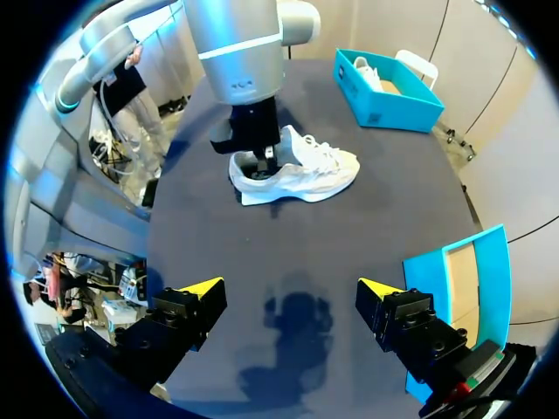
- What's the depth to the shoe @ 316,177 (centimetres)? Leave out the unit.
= 36.8
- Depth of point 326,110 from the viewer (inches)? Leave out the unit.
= 20.8
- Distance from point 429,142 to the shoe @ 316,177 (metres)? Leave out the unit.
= 0.486
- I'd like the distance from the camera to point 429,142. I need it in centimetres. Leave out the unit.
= 48.1
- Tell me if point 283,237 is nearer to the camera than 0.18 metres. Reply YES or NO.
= NO
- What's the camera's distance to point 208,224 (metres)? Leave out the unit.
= 0.405
